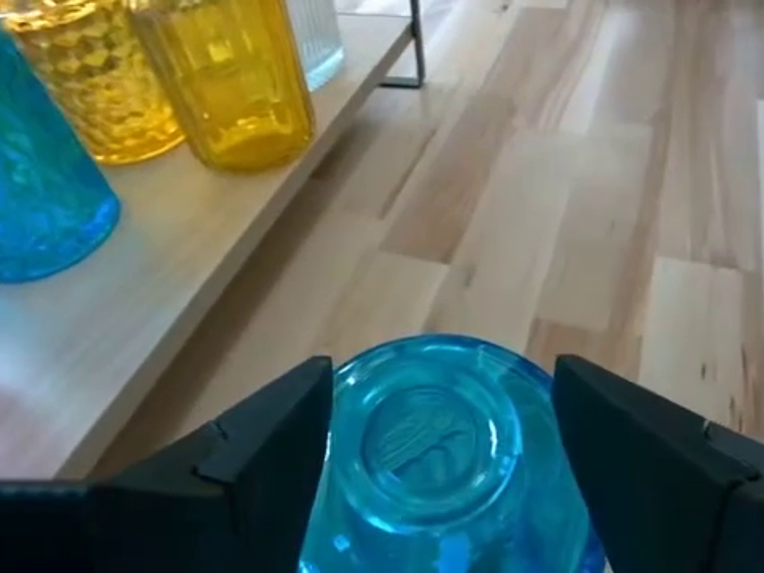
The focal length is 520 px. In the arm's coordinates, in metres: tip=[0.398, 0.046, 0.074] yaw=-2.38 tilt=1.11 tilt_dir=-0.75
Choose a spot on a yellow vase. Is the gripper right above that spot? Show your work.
Yellow vase: pixel (218, 42)
Spot straight below the gripper: (455, 410)
Error right in the picture ≈ -0.081 m
Error up in the picture ≈ 0.152 m
Picture right, in the arm's axes = (cos(yaw), sin(yaw)) = (cos(-2.38), sin(-2.38)) = (-0.724, -0.690)
Picture up, in the arm's axes = (-sin(yaw), cos(yaw)) = (0.690, -0.724)
Move = error right × picture right + error up × picture up = -0.081 × (-0.724, -0.690) + 0.152 × (0.690, -0.724) = (0.164, -0.054) m
Goal = tip + move = (0.398, 0.046) + (0.164, -0.054) = (0.562, -0.008) m
Length of the move = √(0.164² + (-0.054)²) = 0.173 m
Lined up (within 0.02 m)? 0.173 ≥ 0.02, so no
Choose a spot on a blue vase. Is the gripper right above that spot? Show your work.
Blue vase: pixel (3, 196)
Spot straight below the gripper: (455, 410)
Error right in the picture ≈ -0.160 m
Error up in the picture ≈ 0.096 m
Picture right, in the arm's axes = (cos(yaw), sin(yaw)) = (cos(-2.38), sin(-2.38)) = (-0.724, -0.690)
Picture up, in the arm's axes = (-sin(yaw), cos(yaw)) = (0.690, -0.724)
Move = error right × picture right + error up × picture up = -0.160 × (-0.724, -0.690) + 0.096 × (0.690, -0.724) = (0.182, 0.041) m
Goal = tip + move = (0.398, 0.046) + (0.182, 0.041) = (0.580, 0.087) m
Length of the move = √(0.182² + 0.041²) = 0.187 m
Lined up (within 0.02 m)? 0.187 ≥ 0.02, so no
